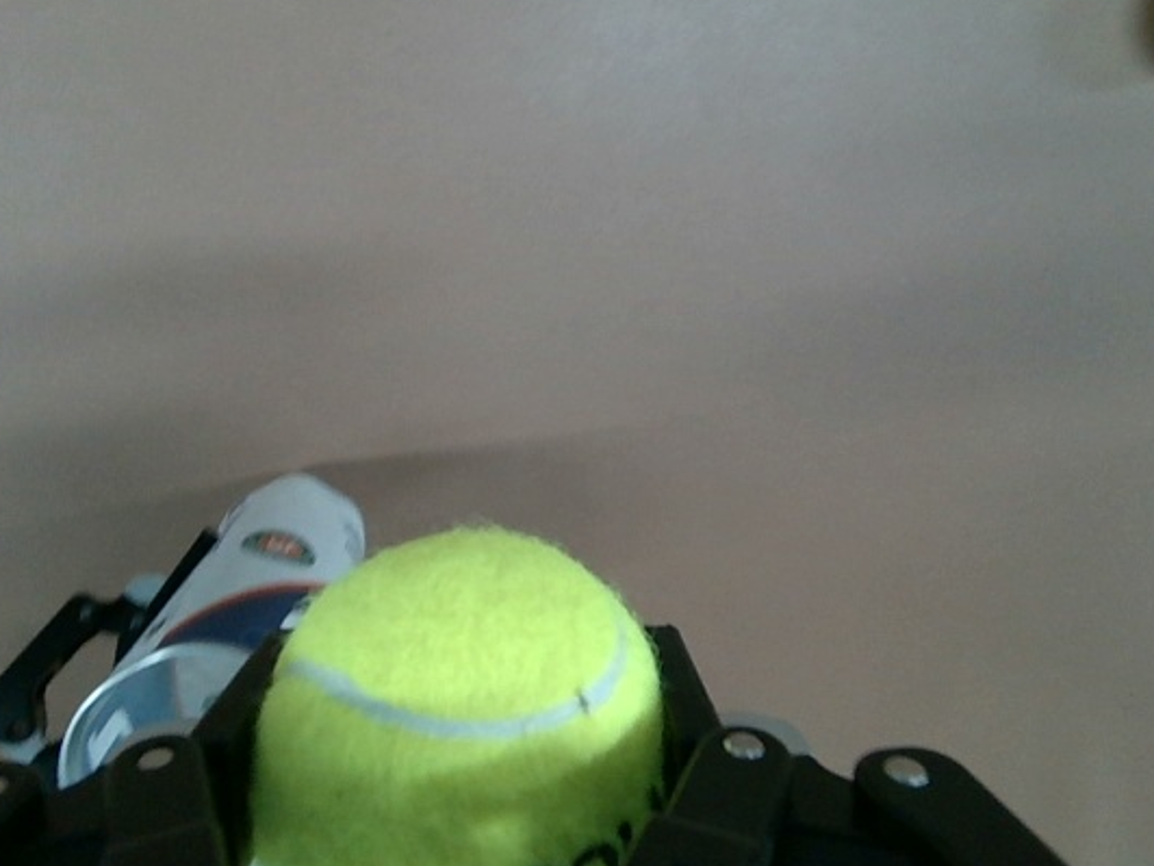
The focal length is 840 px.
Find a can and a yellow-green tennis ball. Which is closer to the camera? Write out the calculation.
Can: at (293, 535), depth ≈ 35.4 cm
Yellow-green tennis ball: at (463, 717), depth ≈ 10.5 cm
Depths: 10.5 < 35.4
Closer: yellow-green tennis ball
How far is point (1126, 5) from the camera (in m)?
0.438
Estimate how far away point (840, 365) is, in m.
0.466
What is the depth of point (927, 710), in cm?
52.9
